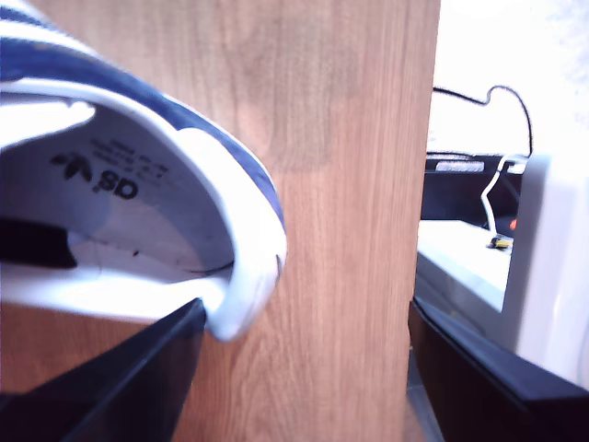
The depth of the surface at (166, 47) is 189 millimetres.
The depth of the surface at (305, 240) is 221 millimetres.
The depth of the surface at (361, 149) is 209 millimetres.
